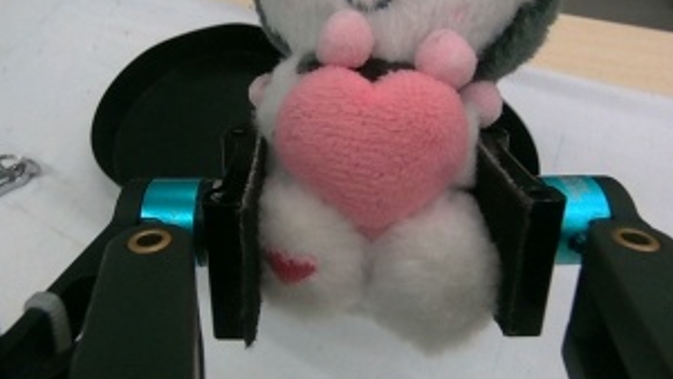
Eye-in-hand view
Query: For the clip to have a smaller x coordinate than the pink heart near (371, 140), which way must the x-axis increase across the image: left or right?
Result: right
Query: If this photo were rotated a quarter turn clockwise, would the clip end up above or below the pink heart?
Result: above
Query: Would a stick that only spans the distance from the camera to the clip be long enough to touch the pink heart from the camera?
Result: yes
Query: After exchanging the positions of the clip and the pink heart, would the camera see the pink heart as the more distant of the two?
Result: yes
